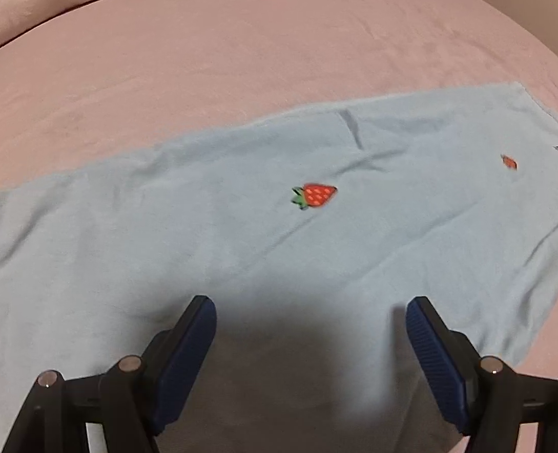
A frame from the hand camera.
In this picture, how far from the camera is pixel (118, 42)? Round it. Answer in a sentence.
Pixel (118, 42) appears at a camera distance of 22 cm.

Let me know the depth of pixel (253, 395). Round it. Answer in a sentence.
In camera coordinates, pixel (253, 395) has a depth of 11 cm.

From this vantage point, how far off is pixel (404, 228)? Round it. Answer in a sentence.
From where the picture was taken, pixel (404, 228) is about 15 cm away.

Give me the depth of pixel (279, 412). Round it. Answer in a sentence.
The z-distance from the camera to pixel (279, 412) is 11 cm.

